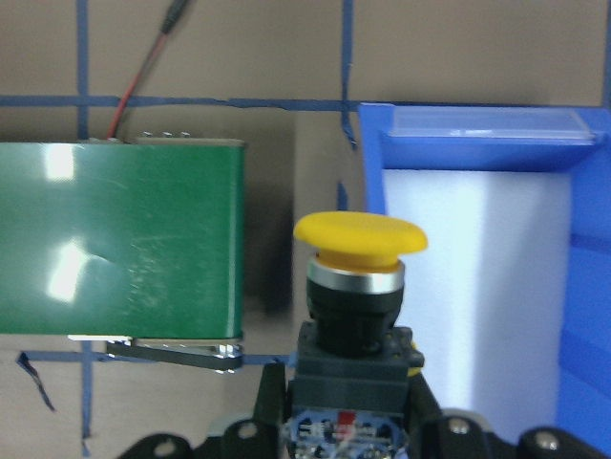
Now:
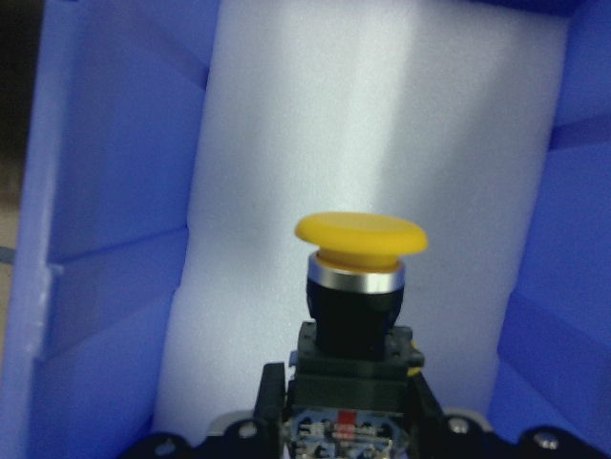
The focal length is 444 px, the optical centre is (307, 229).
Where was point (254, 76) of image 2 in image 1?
hidden
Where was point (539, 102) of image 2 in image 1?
[562, 221]
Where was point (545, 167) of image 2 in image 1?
[570, 257]
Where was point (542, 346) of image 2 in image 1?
[588, 362]
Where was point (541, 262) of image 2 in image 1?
[578, 314]
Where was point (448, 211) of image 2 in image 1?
[519, 289]
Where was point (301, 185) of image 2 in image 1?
[431, 288]
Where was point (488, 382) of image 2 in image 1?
[555, 383]
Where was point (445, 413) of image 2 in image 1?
on the gripper
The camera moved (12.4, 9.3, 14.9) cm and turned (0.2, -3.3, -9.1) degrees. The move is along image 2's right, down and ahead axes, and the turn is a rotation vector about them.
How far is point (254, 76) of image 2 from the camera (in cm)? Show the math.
In image 1: hidden, so can't triangulate
Depth ~ 22.8 cm
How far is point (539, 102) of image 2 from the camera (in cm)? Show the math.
In image 1: (562, 221)
Lens distortion: small
With the camera's turn undone = (562, 221) rotated by (-0.2, 3.3, 9.1) degrees = (595, 266)
Parallax in y = 266 - 102 = 164 px
Pixels from centre = 266 - 229 = 37 px
Depth = (focal length * move down - pixels from centre * move ahead) / parallax = (444 * 9.3 - 37 * 14.9) / 164 = (4129.2 - 551.3) / 164 = 3577.9 / 164 = 21.8 cm
